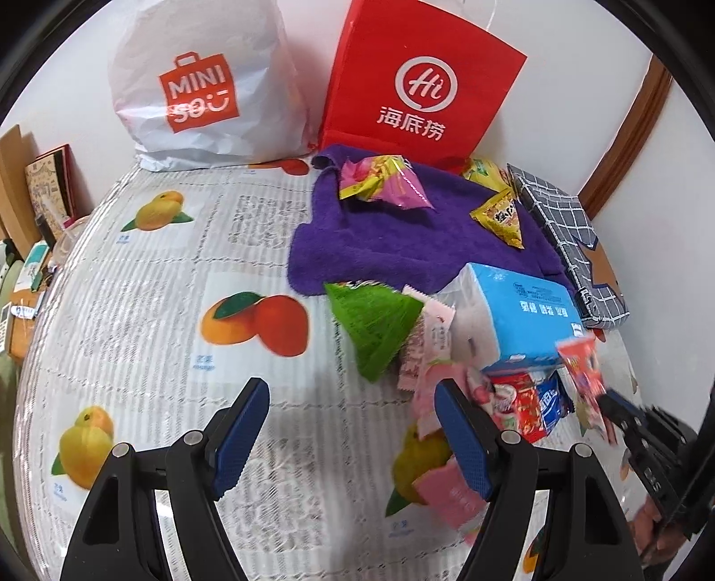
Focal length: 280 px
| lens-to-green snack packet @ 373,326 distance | 17 centimeters |
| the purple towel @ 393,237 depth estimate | 28 centimeters |
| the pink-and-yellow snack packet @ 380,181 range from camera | 26 centimeters |
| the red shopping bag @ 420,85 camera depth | 26 centimeters |
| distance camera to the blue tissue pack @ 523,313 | 19 centimeters |
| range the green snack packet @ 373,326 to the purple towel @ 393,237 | 14 centimeters |
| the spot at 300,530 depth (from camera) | 12 centimeters |
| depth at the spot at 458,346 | 22 centimeters |
